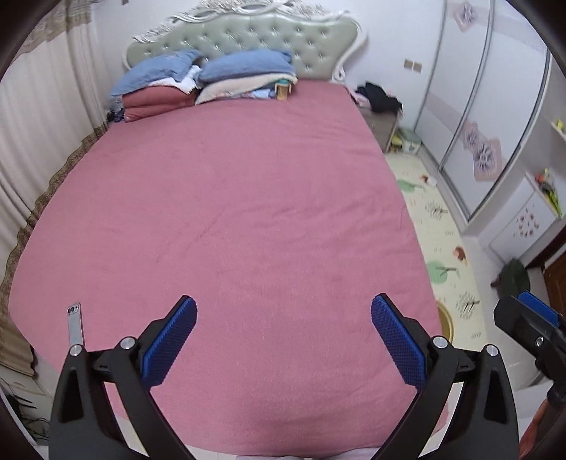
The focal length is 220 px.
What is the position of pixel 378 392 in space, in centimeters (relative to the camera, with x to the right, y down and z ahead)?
(20.3, 33.8, 35.0)

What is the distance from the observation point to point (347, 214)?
2.093 feet

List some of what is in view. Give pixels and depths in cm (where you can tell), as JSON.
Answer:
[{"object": "wide pink bed", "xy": [248, 212], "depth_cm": 63.5}, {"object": "green stool", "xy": [515, 276]}, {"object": "small white scrap", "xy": [430, 180], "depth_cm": 152.6}, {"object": "green headboard", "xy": [255, 39]}, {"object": "phone", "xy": [75, 324]}]

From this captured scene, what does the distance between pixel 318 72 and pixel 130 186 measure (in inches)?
61.80

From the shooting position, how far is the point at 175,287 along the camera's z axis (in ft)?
1.611

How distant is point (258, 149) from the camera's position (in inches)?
32.76

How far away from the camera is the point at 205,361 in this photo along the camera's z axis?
0.392m

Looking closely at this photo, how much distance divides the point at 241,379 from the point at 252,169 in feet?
2.159

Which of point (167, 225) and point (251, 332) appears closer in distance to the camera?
point (251, 332)

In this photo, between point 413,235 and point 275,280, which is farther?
point 413,235

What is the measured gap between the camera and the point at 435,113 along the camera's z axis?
54.33 inches

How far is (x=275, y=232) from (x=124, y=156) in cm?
96.7

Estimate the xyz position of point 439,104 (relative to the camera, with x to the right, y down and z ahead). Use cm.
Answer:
(137.6, -117.8, 128.9)

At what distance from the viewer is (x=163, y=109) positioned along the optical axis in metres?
1.153

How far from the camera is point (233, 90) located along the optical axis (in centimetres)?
117.2

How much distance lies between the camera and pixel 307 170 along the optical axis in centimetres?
75.5

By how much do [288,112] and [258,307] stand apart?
102.9 cm

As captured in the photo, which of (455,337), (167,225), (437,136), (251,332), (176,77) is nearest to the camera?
(251,332)
